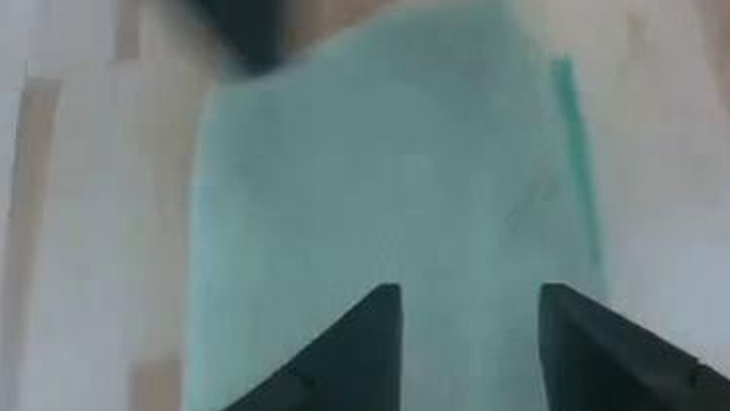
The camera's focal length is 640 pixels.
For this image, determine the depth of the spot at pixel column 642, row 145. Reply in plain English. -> Estimated at 6.7 in.
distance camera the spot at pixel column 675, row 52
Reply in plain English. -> Approximately 7.0 in.
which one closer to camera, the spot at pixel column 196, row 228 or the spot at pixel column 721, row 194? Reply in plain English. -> It looks like the spot at pixel column 721, row 194 is nearer.
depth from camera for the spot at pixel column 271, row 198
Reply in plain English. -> Approximately 7.5 in.
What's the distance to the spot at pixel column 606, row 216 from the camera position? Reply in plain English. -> Close to 6.6 in.
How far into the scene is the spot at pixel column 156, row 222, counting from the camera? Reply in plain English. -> The camera is 7.8 in from the spot at pixel column 156, row 222.
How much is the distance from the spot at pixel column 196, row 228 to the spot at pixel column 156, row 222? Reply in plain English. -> They're about 0.5 in apart.
